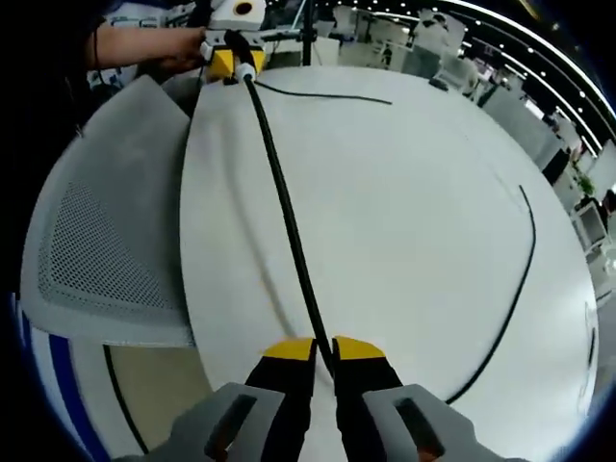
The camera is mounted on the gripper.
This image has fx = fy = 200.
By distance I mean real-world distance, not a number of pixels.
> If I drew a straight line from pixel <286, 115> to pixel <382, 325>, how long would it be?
About 353 mm
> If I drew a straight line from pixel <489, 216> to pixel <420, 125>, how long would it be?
About 240 mm
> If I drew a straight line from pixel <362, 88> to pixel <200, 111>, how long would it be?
About 415 mm
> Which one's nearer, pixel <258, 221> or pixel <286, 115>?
Pixel <258, 221>
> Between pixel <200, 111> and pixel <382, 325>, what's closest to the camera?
Pixel <382, 325>
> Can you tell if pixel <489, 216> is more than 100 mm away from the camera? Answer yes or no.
Yes
